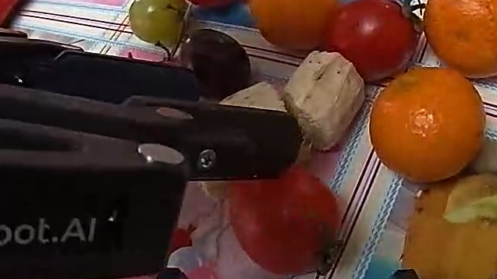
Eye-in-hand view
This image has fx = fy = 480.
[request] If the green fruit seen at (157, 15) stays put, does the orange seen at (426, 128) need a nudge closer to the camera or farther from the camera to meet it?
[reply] farther
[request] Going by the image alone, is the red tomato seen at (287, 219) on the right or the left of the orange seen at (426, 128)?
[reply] left
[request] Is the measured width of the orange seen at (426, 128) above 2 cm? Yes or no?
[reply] yes
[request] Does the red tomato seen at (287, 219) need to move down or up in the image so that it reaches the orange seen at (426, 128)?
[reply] up
